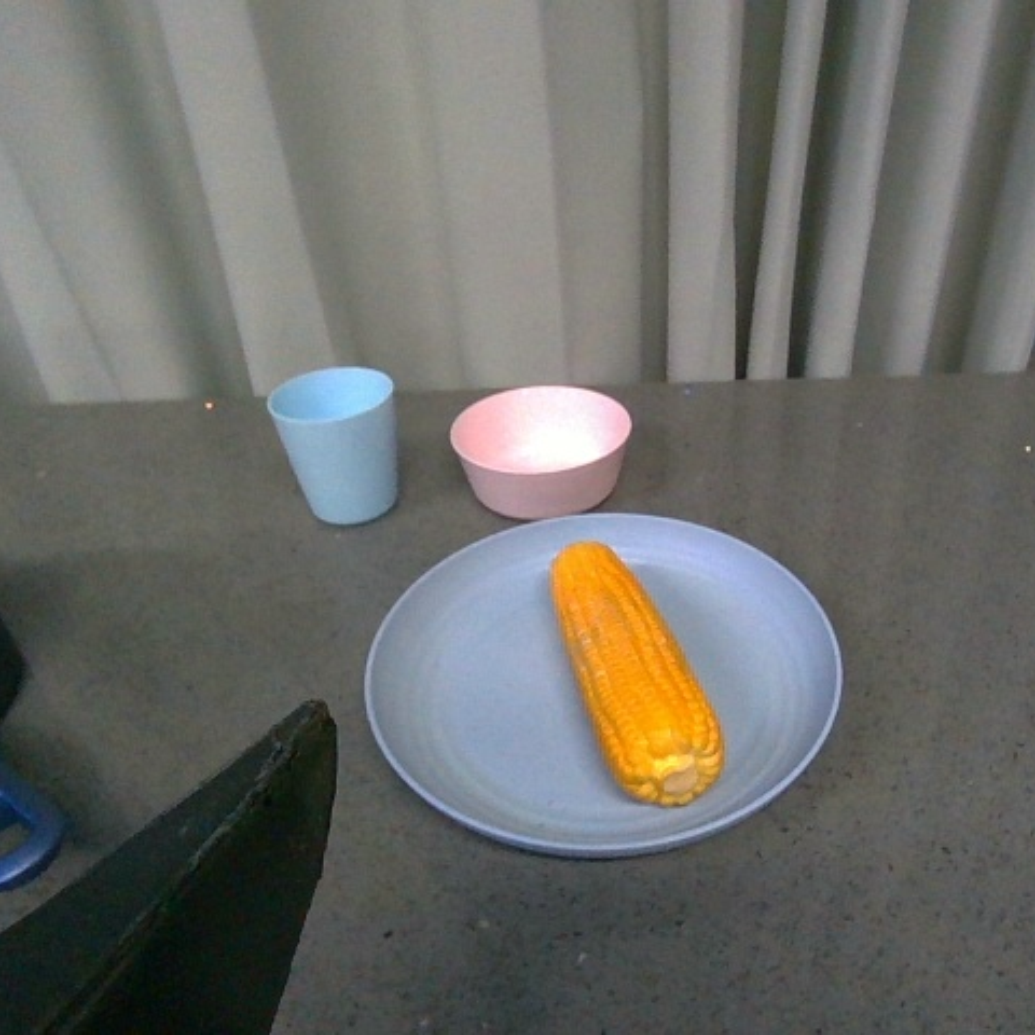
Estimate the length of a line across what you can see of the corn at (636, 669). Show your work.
Real size ≈ 4.9 cm
Edge pixels: (583, 697), (681, 647)
Size in the image = √((681 − 583)² + (697 − 647)²) = 110 px
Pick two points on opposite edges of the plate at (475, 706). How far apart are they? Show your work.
Real size ≈ 21.7 cm
Edge pixels: (365, 685), (842, 685)
Size in the image = 842 − 365 = 477 px
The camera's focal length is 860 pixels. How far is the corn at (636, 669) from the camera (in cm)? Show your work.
Depth = focal length × real size ÷ size in the image = 860 × 4.9 ÷ 110 = 38.3 cm
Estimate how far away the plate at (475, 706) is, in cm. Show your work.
Depth = focal length × real size ÷ size in the image = 860 × 21.7 ÷ 477 = 39.1 cm
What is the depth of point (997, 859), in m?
0.342
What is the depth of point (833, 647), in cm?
40.5
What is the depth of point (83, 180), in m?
0.616
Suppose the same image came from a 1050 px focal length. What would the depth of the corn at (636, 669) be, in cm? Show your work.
Depth = focal length × real size ÷ size in the image = 1050 × 4.9 ÷ 110 = 46.8 cm
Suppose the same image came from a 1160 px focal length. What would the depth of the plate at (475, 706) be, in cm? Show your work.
Depth = focal length × real size ÷ size in the image = 1160 × 21.7 ÷ 477 = 52.8 cm
